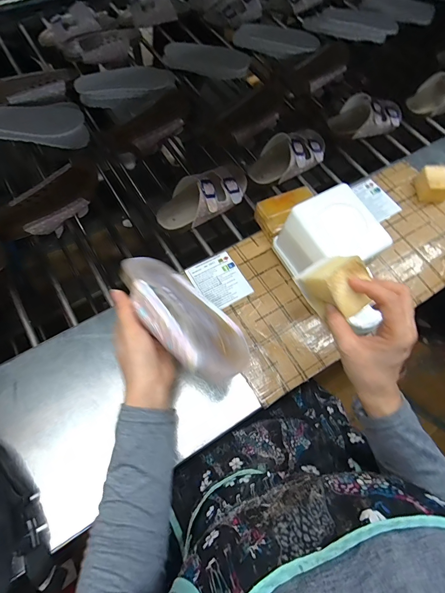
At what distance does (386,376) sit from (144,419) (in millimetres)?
245

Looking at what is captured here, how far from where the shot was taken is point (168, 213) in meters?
0.60

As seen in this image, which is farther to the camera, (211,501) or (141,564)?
(211,501)

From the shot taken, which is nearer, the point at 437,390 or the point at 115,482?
the point at 115,482

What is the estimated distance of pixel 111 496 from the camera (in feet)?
0.99

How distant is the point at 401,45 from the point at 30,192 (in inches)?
41.47

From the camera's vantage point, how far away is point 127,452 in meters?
0.31

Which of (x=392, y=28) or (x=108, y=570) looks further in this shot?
(x=392, y=28)

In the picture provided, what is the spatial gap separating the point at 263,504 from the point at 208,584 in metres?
0.06

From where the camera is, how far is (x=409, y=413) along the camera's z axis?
1.106ft

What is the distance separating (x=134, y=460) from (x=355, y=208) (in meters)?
0.40

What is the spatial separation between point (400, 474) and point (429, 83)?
868 millimetres

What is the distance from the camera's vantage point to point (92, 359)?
44.5 centimetres

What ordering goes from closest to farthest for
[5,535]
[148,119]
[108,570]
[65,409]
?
[108,570] < [5,535] < [65,409] < [148,119]

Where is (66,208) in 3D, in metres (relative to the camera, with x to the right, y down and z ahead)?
(-0.279, -0.158, 0.571)

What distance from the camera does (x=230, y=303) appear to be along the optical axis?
0.48 m

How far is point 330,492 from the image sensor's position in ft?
0.81

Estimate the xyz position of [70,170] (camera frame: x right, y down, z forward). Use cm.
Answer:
(-28.0, -23.2, 59.0)

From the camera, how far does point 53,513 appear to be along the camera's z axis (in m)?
0.37

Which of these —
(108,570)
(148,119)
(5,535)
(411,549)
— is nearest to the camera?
(411,549)

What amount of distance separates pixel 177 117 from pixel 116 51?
0.31 meters

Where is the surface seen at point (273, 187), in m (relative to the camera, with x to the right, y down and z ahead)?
(0.104, -0.222, 0.653)

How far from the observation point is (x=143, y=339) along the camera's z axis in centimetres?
34.2
